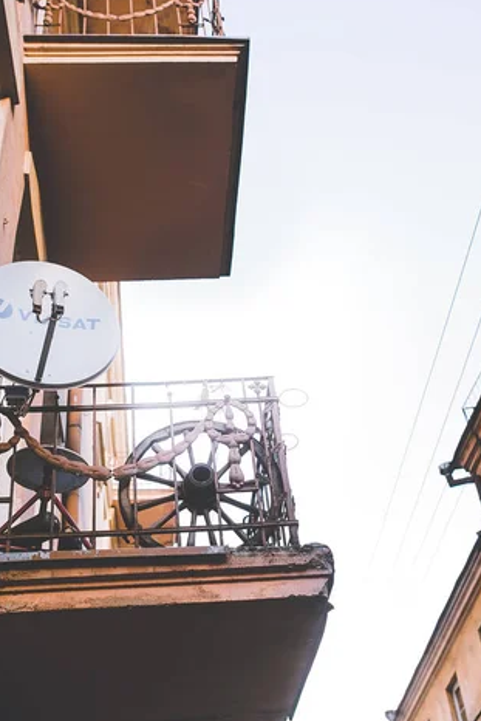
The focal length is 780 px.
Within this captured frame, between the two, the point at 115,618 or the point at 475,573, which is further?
the point at 475,573

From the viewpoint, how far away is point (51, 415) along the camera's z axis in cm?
857

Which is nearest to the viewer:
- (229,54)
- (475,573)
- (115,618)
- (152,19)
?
(115,618)

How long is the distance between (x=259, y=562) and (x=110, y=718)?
5.57ft

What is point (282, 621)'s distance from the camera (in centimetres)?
436

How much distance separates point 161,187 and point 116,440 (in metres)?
8.64

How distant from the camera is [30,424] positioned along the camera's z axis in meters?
6.69

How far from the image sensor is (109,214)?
27.8 ft

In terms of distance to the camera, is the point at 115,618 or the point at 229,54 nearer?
the point at 115,618

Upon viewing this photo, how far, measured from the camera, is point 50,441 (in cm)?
861

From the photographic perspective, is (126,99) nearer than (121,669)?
No

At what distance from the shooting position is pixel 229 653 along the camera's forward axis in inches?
180

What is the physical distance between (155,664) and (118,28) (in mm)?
8981

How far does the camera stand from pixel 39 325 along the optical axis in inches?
200

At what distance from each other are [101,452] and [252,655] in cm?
863

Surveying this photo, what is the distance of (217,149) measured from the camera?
7.85 meters

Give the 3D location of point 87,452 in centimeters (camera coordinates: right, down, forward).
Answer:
(-202, 122, 1022)

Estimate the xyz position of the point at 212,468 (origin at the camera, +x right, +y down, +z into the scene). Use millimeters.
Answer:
(-195, 753, 5427)

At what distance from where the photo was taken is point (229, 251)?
942cm

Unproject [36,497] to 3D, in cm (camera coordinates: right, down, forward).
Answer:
(-132, 89, 500)

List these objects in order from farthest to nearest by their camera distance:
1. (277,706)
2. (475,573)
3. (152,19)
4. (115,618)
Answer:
(475,573) > (152,19) > (277,706) > (115,618)

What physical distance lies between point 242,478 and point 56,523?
1.27 meters

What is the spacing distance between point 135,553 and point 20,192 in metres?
3.65
